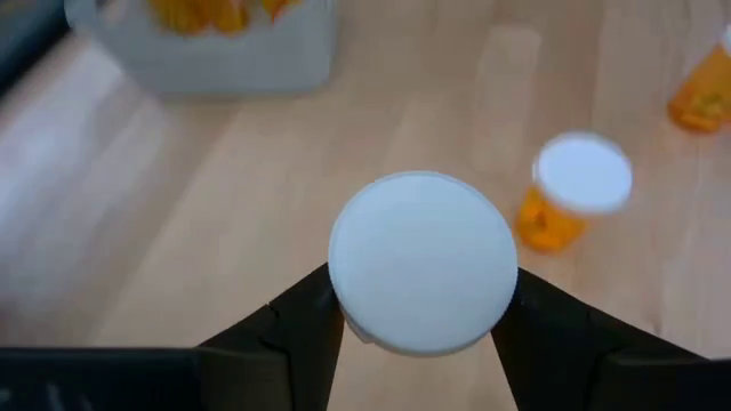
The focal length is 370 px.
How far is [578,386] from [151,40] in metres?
0.33

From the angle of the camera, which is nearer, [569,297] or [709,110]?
[569,297]

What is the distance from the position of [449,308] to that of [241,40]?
259mm

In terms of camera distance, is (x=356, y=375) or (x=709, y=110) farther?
(x=709, y=110)

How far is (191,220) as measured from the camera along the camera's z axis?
263 millimetres

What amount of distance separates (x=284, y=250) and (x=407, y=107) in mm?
148

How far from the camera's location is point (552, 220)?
0.20m

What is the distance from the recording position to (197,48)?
27.7 centimetres

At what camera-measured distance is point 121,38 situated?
0.898ft

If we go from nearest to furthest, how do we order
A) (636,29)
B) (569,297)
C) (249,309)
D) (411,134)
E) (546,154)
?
(569,297) → (546,154) → (249,309) → (411,134) → (636,29)

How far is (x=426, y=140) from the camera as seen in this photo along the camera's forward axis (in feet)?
0.92

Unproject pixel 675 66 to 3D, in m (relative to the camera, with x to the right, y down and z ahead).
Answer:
(0.248, -0.116, 0.296)

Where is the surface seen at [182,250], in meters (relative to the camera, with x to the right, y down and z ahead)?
(-0.128, 0.028, 0.252)

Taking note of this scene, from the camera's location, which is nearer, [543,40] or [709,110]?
[709,110]

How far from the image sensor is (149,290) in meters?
0.24

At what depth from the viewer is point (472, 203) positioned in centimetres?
9.4

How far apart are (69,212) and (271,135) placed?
0.525ft

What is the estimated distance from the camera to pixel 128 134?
305 mm

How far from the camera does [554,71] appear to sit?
0.30 meters

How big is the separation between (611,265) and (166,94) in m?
0.36

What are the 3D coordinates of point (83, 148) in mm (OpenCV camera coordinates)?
(-235, -50, 302)

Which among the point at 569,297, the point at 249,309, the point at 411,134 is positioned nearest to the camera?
the point at 569,297

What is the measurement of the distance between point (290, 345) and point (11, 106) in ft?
1.40
